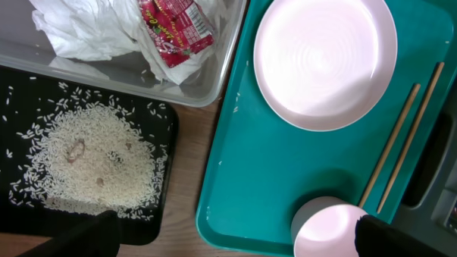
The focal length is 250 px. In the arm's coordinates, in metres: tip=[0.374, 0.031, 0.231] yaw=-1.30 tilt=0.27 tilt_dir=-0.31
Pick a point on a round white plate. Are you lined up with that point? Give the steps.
Round white plate: pixel (325, 46)
Where the gripper would land: (211, 122)
Offset right in the image ≈ 0.149 m
Offset up in the image ≈ 0.099 m
Image right, in the arm's axes = (cos(yaw), sin(yaw)) = (cos(-1.30), sin(-1.30)) = (0.267, -0.964)
Image up, in the arm's axes = (-sin(yaw), cos(yaw)) = (0.964, 0.267)
Move = offset right × image right + offset up × image up = 0.149 × (0.267, -0.964) + 0.099 × (0.964, 0.267) = (0.135, -0.117) m
Goal = tip + move = (0.374, 0.031) + (0.135, -0.117) = (0.509, -0.086) m
Distance to move = √(0.135² + (-0.117)²) = 0.179 m
Lined up (within 0.02 m)? 0.179 ≥ 0.02, so no
